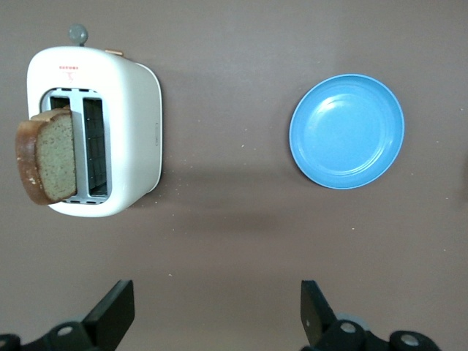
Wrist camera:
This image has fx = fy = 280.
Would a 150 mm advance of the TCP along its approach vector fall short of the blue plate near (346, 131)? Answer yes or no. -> Yes
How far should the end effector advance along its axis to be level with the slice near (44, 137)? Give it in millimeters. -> Approx. 153 mm
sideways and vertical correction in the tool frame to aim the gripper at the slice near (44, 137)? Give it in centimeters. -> Left 20.0 cm; up 9.5 cm
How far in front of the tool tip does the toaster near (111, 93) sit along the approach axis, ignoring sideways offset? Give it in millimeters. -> Approx. 200 mm
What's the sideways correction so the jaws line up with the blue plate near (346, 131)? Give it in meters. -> Right 0.208 m
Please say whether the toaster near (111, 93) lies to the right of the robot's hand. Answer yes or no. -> No
